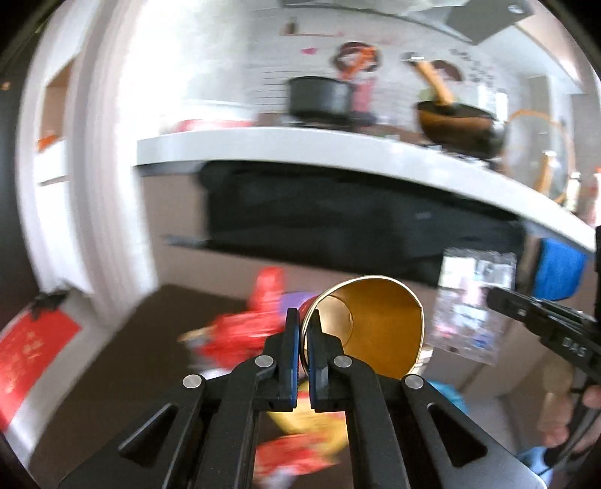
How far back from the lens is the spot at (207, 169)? Approximately 34.7 centimetres.
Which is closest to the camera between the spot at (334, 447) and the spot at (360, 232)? The spot at (334, 447).
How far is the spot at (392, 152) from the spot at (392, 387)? Approximately 31.8 centimetres.
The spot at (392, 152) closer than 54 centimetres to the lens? Yep.
